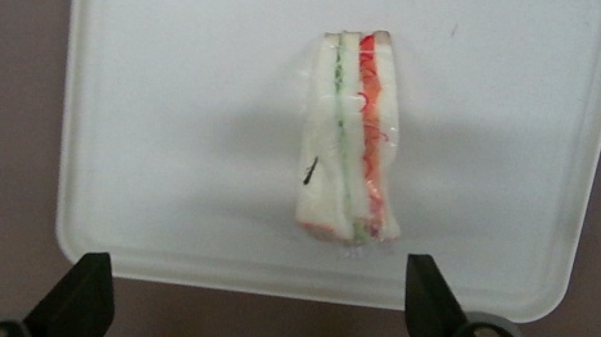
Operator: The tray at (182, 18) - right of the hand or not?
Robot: No.
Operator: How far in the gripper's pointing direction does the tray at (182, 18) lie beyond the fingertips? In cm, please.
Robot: 19.0 centimeters.
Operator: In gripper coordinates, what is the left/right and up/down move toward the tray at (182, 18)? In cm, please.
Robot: Left by 6.6 centimeters; up by 7.8 centimeters.
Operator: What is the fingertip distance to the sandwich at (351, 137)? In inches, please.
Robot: 6.5 inches.
